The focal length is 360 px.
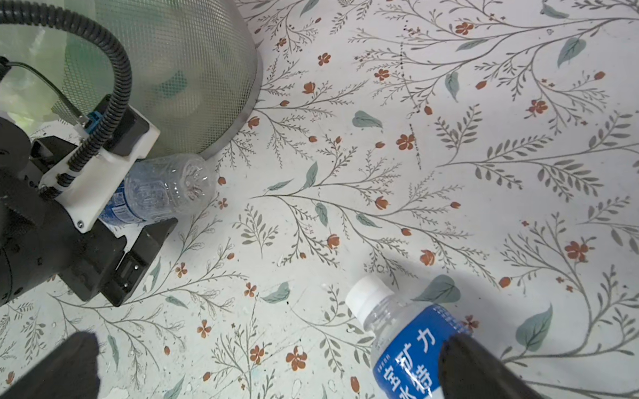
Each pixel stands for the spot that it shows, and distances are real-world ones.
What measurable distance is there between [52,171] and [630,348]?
386 millimetres

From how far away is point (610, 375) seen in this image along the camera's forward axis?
260mm

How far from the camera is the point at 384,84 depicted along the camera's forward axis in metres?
0.380

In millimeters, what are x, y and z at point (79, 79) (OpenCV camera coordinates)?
(-196, -91, 260)

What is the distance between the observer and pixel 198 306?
0.350 metres

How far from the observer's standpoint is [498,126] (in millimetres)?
331

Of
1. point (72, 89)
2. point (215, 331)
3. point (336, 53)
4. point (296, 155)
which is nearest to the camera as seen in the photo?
point (72, 89)

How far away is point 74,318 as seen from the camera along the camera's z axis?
0.388m

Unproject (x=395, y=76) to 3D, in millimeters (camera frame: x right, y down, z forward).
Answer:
(78, -123, 380)

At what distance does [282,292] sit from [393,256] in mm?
102

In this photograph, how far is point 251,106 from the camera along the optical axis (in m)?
0.415

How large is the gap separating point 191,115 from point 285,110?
10.9 cm

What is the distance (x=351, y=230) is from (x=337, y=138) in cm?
9.4

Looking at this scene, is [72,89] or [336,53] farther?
[336,53]

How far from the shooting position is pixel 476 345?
0.098 meters

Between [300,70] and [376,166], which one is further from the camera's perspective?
[300,70]

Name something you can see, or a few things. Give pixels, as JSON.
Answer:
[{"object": "white-capped water bottle", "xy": [410, 365]}]

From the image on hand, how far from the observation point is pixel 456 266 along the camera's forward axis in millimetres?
303
